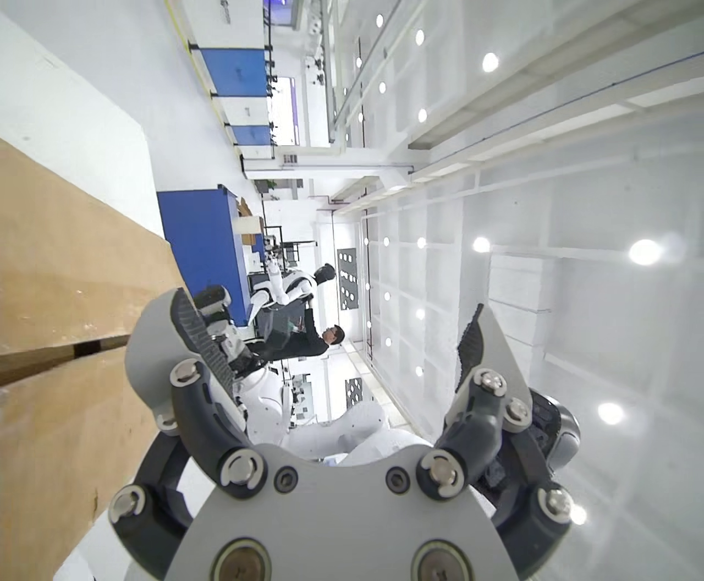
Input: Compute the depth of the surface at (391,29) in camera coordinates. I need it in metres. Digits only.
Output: 4.33
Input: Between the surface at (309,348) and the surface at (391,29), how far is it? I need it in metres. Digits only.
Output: 5.56
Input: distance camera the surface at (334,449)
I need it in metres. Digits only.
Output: 0.68
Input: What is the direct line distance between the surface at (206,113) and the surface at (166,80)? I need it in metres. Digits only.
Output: 1.48
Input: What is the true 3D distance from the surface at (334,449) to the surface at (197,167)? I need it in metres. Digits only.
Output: 3.79
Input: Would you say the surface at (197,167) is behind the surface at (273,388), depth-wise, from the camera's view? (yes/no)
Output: yes
